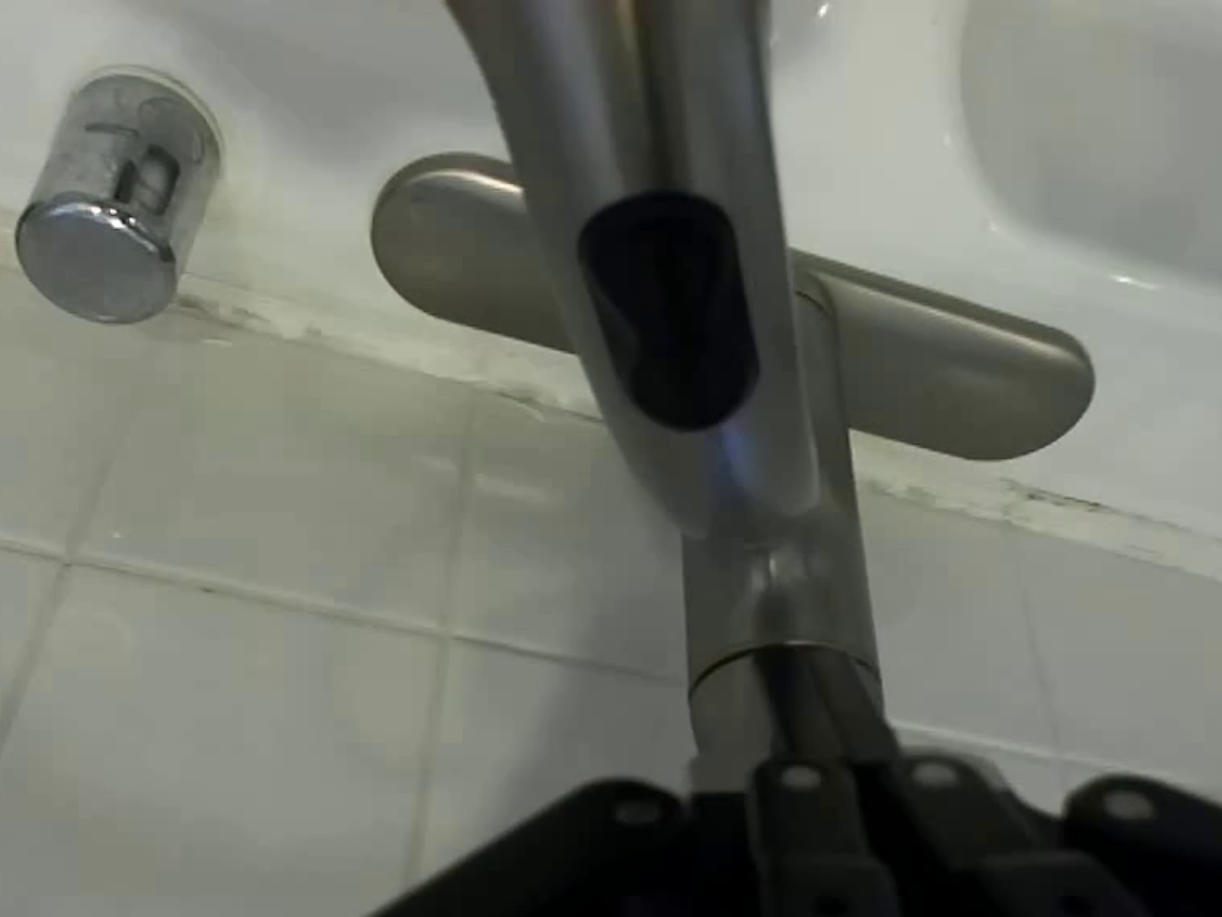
I want to know how far the chrome cap at (119, 194) is from the camera. (Unit: mm) Tell me briefly.
I'd estimate 304 millimetres.

What's your best estimate of how long the chrome cap at (119, 194) is, in mm? Tell me briefly.
75 millimetres end to end.

